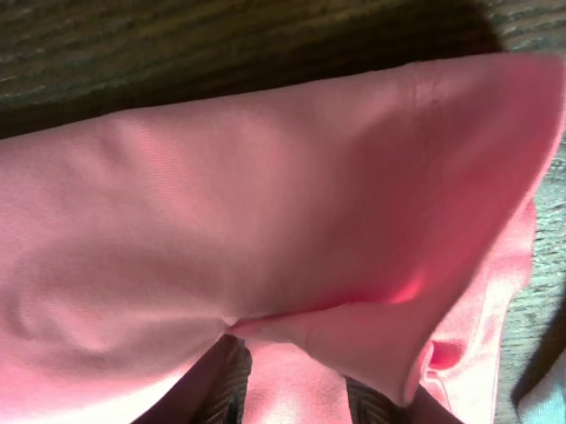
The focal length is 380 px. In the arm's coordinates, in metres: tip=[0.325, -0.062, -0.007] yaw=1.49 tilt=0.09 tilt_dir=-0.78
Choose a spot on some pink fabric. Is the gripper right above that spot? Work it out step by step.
Pink fabric: at (293, 212)
Where the gripper would land: (295, 348)
Gap right in the picture ~ 0.000 m
Gap up in the picture ~ 0.039 m
Picture right, in the arm's axes = (cos(yaw), sin(yaw)) = (cos(1.49), sin(1.49)) = (0.081, 0.997)
Picture up, in the arm's axes = (-sin(yaw), cos(yaw)) = (-0.997, 0.081)
Move = gap right * picture right + gap up * picture up = 0.000 * (0.081, 0.997) + 0.039 * (-0.997, 0.081) = (-0.039, 0.003) m
Target = tip + move = (0.325, -0.062) + (-0.039, 0.003) = (0.286, -0.059) m
Length of the move = sqrt((-0.039)**2 + 0.003**2) = 0.039 m
Lined up (within 0.02 m)? 0.039 >= 0.02, so no
